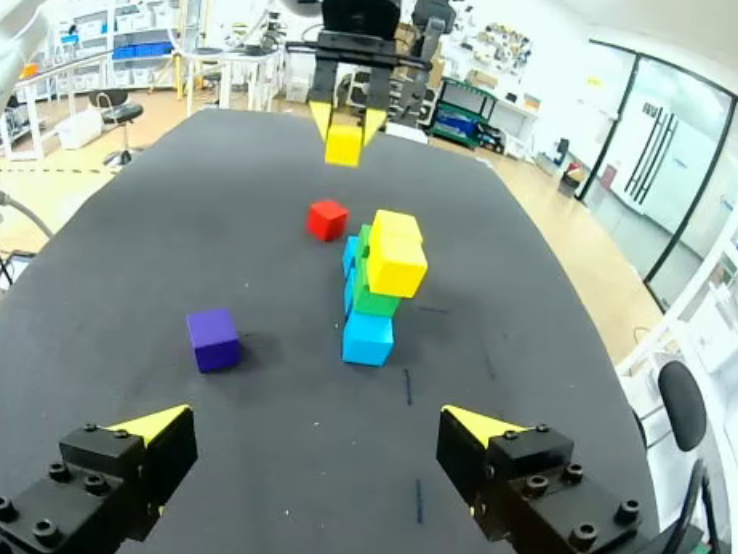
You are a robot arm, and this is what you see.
**I need to know: is the spot at [362, 268] over 0.1 metres from the camera?
[A] Yes
[B] No**
[A]

**I need to know: is the spot at [405, 289] over 0.09 metres from the camera?
[A] No
[B] Yes**
[B]

**I need to know: is the spot at [524, 40] over 2 metres from the camera?
[A] Yes
[B] No**
[A]

**I need to know: is the spot at [61, 260] over 0.1 metres from the camera?
[A] Yes
[B] No**
[A]

**I need to know: is the spot at [237, 487] over 0.27 metres from the camera?
[A] Yes
[B] No**
[B]

**I need to know: is the spot at [236, 354] over 0.1 metres from the camera?
[A] Yes
[B] No**
[A]

